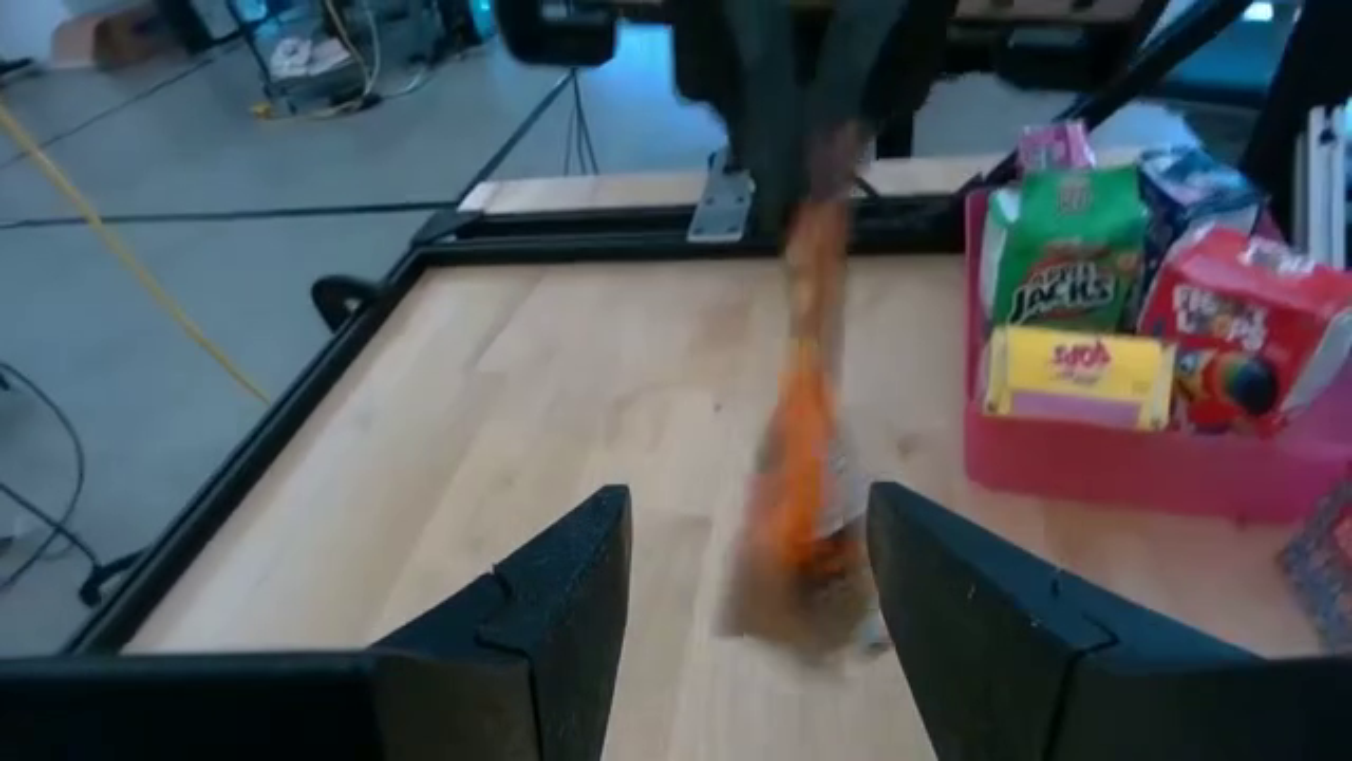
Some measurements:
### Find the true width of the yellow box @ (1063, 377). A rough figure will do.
4 cm

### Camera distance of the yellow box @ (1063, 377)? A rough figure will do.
31 cm

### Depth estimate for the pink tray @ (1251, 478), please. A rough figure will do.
34 cm

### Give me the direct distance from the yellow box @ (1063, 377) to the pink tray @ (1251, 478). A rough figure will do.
12 cm

